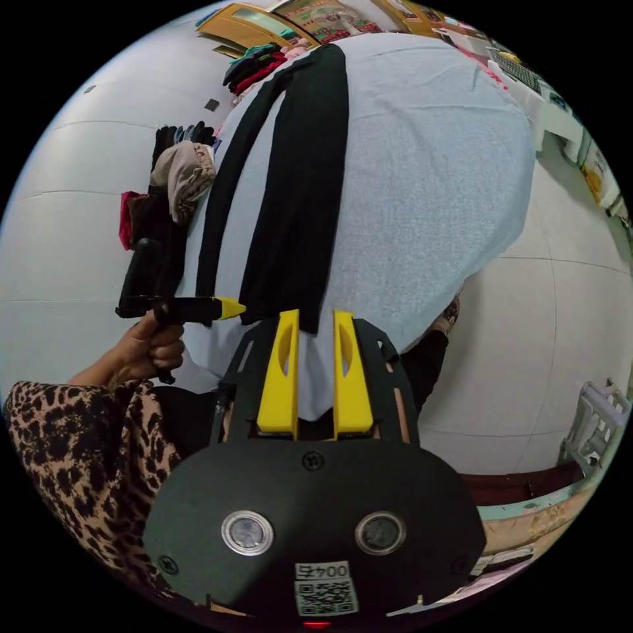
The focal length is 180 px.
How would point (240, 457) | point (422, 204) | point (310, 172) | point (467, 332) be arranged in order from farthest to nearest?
point (467, 332) > point (310, 172) > point (422, 204) > point (240, 457)

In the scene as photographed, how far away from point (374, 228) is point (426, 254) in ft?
0.288

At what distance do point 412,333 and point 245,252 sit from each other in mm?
428

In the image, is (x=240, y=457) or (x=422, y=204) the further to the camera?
(x=422, y=204)

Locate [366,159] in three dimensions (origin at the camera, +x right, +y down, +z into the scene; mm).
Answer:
(90, -287, 242)

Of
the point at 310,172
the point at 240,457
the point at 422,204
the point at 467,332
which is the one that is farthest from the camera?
the point at 467,332

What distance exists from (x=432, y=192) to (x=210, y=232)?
2.182 ft

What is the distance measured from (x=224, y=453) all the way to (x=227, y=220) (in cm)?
63.8

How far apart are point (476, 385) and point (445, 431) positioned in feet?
1.415

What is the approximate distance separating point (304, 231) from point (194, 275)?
61.8cm

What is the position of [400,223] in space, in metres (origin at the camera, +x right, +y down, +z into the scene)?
(0.125, -0.144, 0.233)

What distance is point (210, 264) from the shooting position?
54.6 centimetres

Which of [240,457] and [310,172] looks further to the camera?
[310,172]

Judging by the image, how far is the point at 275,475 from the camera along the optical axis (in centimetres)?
4.1

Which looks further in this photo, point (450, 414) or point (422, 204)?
point (450, 414)

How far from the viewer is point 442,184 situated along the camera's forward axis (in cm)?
18.6

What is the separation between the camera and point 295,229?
0.331 m

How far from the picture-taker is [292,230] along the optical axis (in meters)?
0.333

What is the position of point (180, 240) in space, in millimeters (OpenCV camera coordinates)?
(-696, -415, 731)

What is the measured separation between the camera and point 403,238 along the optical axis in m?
0.233

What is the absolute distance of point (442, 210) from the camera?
0.195 meters

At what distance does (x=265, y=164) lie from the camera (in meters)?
0.395

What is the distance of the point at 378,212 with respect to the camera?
248mm
